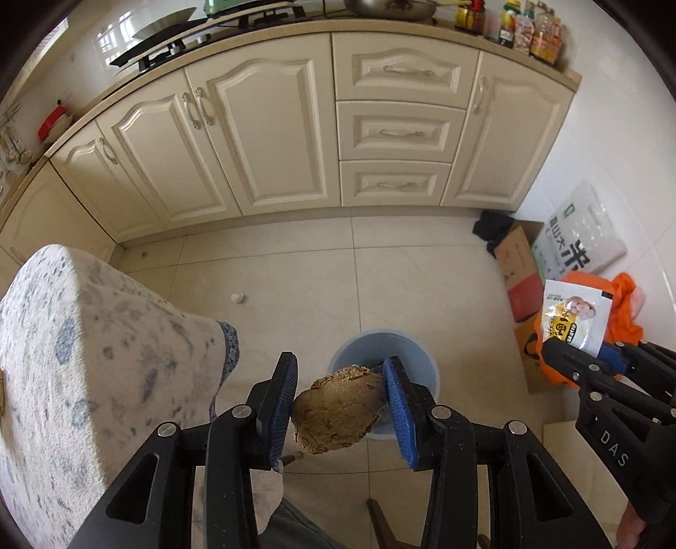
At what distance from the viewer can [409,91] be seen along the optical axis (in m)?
0.55

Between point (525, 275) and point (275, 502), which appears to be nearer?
point (275, 502)

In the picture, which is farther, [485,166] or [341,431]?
[485,166]

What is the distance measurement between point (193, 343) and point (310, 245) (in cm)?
79.1

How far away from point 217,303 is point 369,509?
85.9cm

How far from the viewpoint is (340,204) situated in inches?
38.52

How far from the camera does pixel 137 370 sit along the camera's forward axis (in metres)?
0.16

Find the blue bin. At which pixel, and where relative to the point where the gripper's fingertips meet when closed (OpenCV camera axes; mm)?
(418, 359), offset (192, 117, 459)

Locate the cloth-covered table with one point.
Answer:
(85, 359)

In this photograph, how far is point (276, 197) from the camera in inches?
36.63

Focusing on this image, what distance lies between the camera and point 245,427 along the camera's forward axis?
0.07m

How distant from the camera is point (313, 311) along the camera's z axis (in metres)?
0.89

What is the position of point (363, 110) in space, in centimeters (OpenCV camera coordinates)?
(7.4, -53.1, 62.1)

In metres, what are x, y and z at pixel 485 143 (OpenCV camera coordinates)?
(0.500, -0.515, 0.683)

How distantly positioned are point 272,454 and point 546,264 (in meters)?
0.94

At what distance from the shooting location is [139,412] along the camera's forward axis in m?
0.15

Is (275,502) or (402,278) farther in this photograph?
(402,278)

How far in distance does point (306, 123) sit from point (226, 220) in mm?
571

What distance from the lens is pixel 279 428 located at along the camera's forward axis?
78 mm
